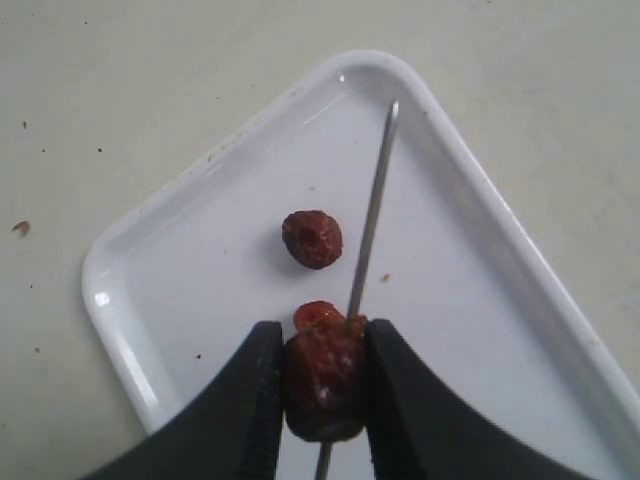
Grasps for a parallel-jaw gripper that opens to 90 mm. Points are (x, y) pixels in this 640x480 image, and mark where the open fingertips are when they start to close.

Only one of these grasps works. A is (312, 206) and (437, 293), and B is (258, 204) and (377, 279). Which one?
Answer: B

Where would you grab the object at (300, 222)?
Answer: [[307, 186], [325, 294]]

